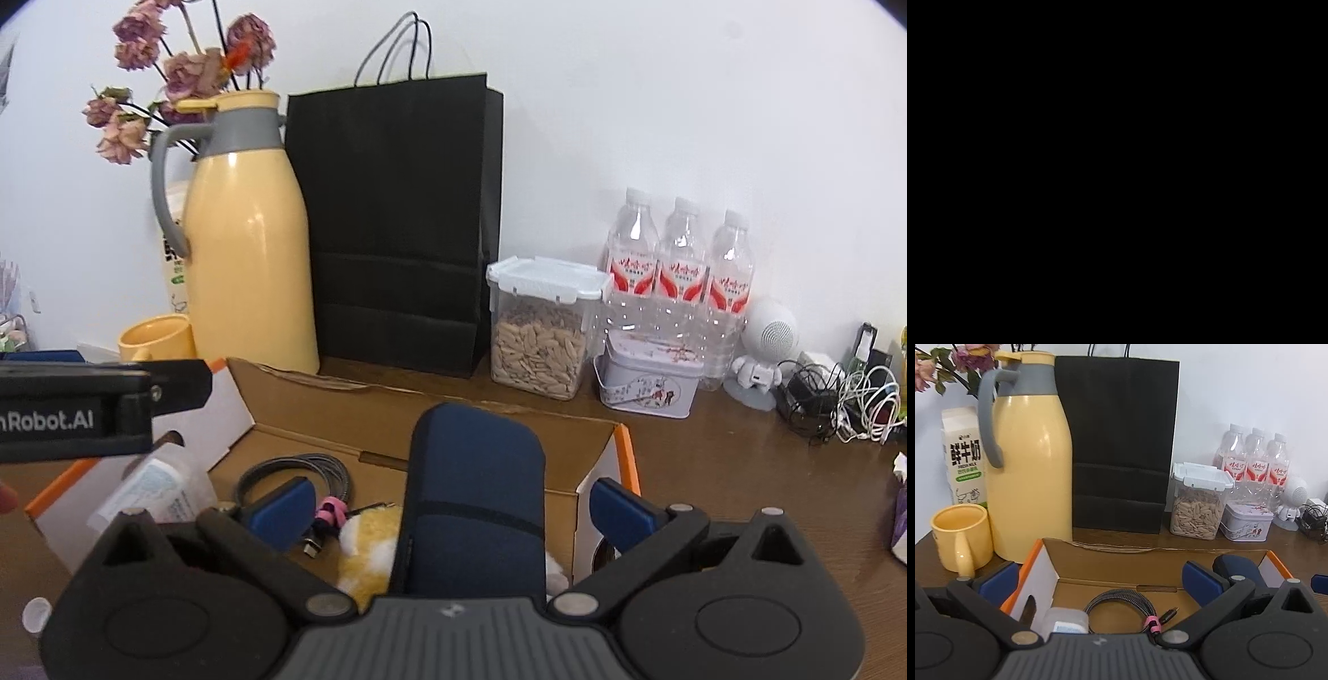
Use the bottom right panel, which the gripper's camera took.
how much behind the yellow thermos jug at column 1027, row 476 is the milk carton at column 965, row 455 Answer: 6.7 cm.
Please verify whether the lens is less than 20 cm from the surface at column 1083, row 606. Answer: No.
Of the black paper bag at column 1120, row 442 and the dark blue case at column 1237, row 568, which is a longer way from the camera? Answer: The black paper bag.
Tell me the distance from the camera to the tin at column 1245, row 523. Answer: 48.4 cm.
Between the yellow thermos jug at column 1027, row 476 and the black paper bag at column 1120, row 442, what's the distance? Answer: 19.1 cm.
